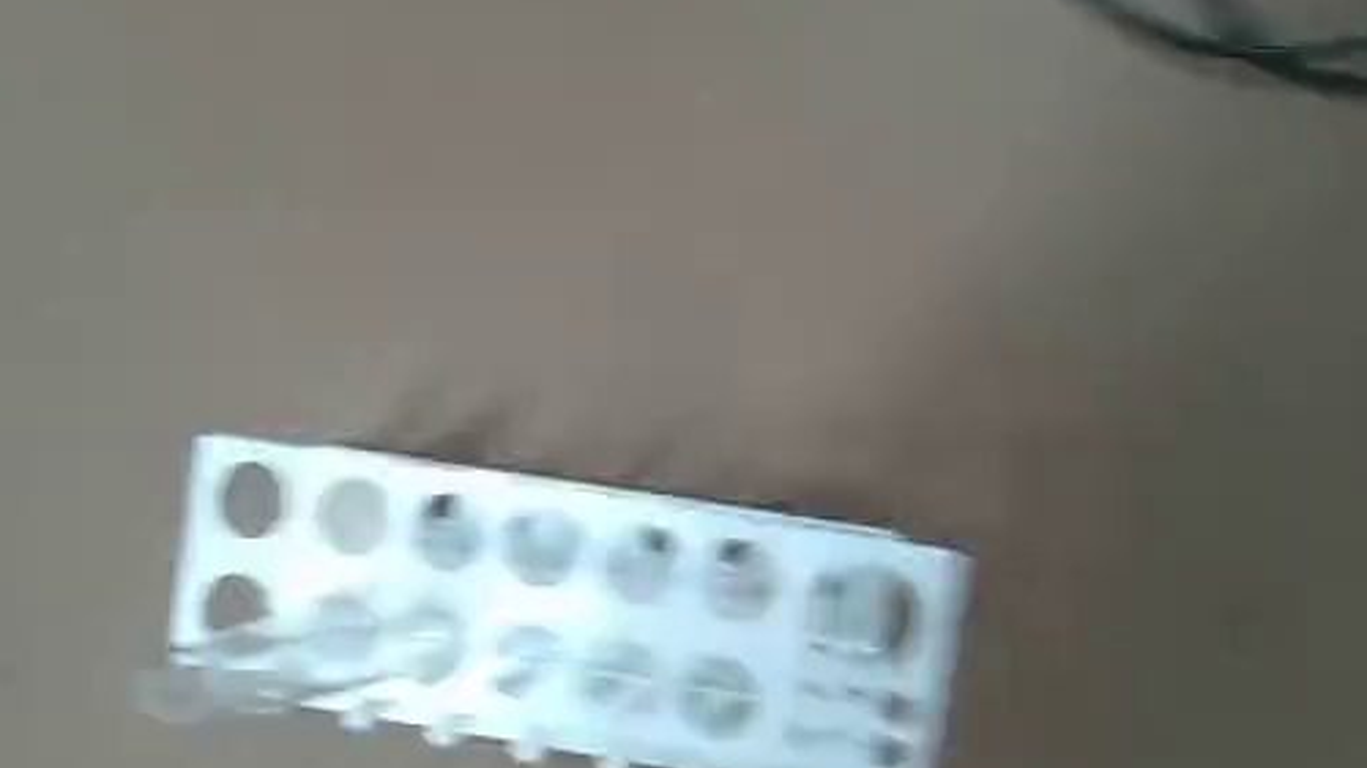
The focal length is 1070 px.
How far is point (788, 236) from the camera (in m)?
0.398
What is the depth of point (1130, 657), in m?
0.390
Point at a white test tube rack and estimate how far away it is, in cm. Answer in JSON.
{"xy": [567, 619], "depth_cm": 30.8}
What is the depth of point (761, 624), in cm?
30.5
